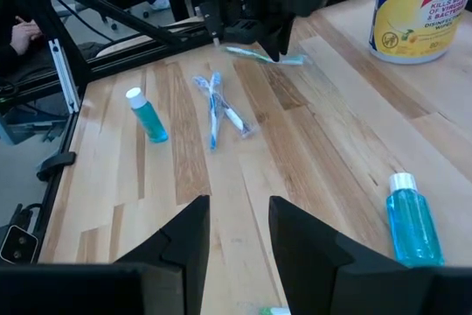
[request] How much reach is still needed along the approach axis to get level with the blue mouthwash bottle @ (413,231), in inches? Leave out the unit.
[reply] 4.6
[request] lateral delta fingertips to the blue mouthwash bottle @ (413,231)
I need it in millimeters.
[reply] 167 to the right
